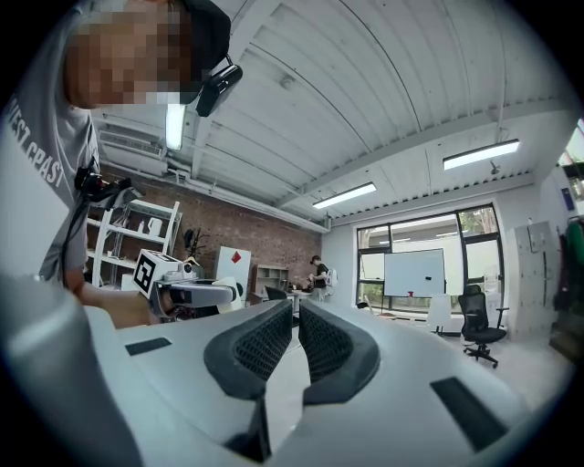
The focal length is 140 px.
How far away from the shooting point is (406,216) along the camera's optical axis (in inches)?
108.38

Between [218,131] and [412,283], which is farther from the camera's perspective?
[412,283]

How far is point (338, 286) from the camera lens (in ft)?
12.120

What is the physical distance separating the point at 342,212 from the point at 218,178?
3.199 metres

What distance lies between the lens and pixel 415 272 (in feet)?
6.923

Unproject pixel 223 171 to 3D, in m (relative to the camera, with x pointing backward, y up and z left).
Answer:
(-2.382, 1.164, 1.367)

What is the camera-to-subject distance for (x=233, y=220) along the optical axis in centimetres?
278.9

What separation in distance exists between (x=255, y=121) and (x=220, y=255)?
1.934m

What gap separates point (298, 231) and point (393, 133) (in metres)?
3.156

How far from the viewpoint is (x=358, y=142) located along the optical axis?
5.096ft

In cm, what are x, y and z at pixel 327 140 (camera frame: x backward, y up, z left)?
(-161.1, 120.9, -44.4)

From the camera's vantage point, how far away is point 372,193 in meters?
2.667

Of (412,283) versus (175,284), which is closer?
(175,284)

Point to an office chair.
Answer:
(477, 328)

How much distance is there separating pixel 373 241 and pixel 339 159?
2.594 m

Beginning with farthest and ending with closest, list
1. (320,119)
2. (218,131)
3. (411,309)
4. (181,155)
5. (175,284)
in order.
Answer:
(411,309)
(181,155)
(218,131)
(320,119)
(175,284)

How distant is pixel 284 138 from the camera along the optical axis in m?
1.634

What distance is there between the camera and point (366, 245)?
3635 mm
